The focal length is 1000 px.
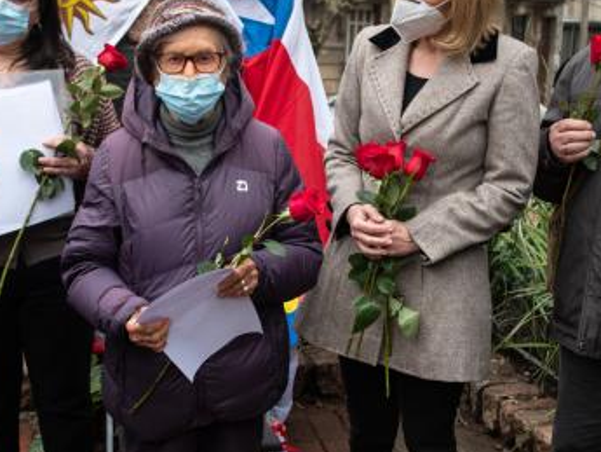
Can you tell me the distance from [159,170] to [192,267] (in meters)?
0.28

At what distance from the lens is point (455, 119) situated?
275 cm

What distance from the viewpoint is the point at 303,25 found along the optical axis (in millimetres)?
4263

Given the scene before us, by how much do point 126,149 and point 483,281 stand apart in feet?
3.50

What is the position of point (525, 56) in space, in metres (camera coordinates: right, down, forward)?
(0.63, -0.47, 2.80)

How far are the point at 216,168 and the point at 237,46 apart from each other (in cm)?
35

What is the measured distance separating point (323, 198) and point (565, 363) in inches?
36.1

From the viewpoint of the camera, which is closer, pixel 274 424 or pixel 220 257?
pixel 220 257

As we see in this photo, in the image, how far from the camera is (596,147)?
278 centimetres

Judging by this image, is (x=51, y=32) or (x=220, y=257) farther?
(x=51, y=32)

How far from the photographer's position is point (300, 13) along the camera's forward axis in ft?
14.1

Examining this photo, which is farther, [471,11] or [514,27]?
[514,27]

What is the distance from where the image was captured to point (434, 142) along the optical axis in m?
2.76

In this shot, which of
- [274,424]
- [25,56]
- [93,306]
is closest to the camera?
[93,306]

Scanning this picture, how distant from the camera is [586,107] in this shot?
280cm

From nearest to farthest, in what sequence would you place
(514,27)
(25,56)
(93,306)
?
1. (93,306)
2. (25,56)
3. (514,27)

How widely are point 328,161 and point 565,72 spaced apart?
769 millimetres

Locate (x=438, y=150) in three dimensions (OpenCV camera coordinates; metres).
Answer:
(0.38, -0.21, 2.77)

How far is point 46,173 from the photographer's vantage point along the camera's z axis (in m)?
2.95

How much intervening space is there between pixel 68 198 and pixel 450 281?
118 cm

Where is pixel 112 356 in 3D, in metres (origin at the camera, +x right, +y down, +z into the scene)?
(-0.52, 0.36, 2.72)

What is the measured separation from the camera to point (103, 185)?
2.70 m

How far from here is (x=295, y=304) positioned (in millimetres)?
4009
